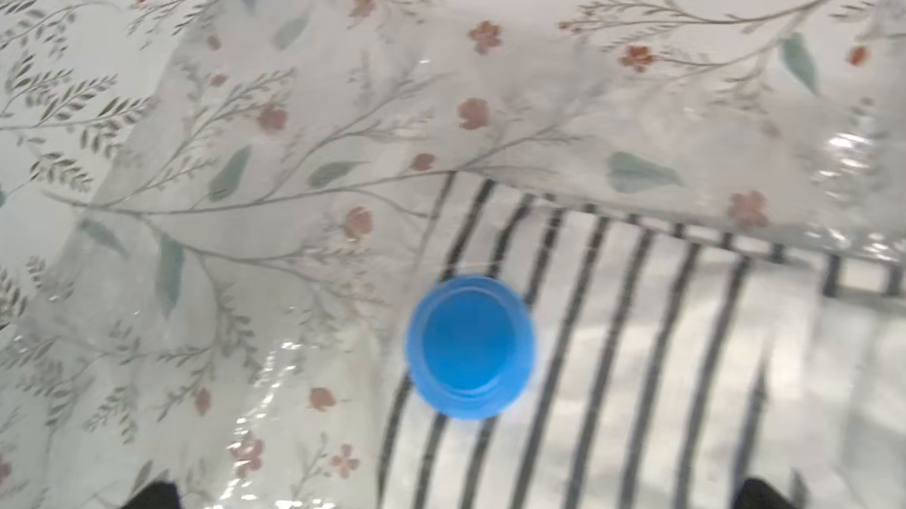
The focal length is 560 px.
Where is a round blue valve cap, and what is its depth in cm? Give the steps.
Location: (471, 331)
Edges: (406, 347), (534, 347)
Span in the image = 534 - 406 = 128 px
Actual span ~ 4.9 cm
Depth = focal length * actual span / span in the image = 560 * 4.9 / 128 = 21.4 cm
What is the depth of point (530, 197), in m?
0.251
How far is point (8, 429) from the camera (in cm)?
26.7
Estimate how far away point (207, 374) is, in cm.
25.6
